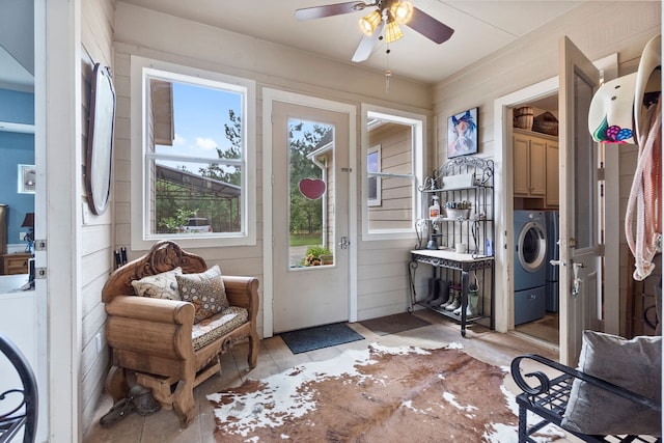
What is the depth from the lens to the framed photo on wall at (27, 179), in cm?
271.5
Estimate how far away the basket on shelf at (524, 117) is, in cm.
364.8
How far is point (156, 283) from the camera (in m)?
2.002
